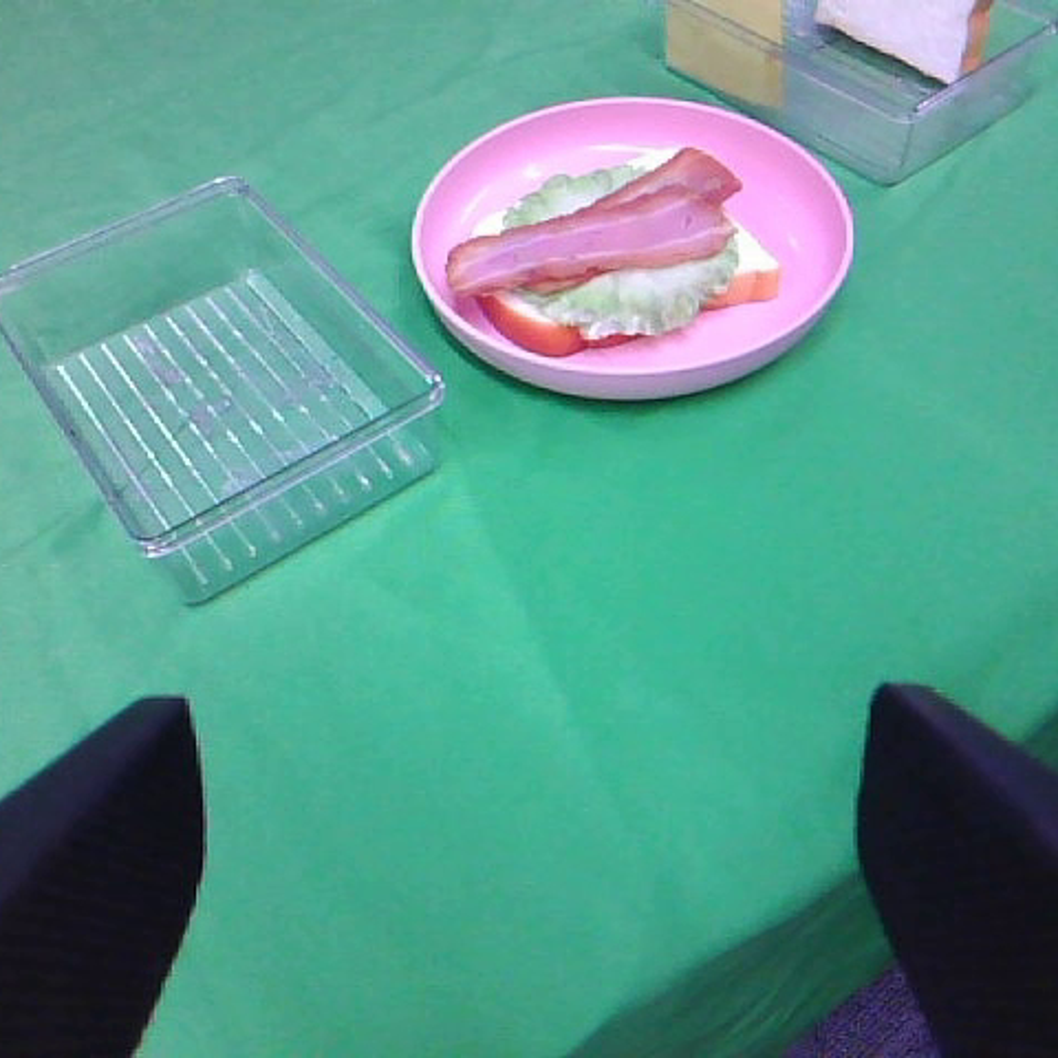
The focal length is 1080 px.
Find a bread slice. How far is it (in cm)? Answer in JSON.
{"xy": [935, 34], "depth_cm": 62.2}
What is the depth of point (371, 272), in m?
0.56
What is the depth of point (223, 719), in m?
0.40
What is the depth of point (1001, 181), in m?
0.58
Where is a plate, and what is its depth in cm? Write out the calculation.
Location: (787, 203)
Opposite edges: (413, 247), (851, 247)
Apparent size = 851 − 413 = 438 px
Real size ≈ 20.7 cm
Depth = focal length × real size ÷ apparent size = 1080 × 20.7 ÷ 438 = 51.0 cm
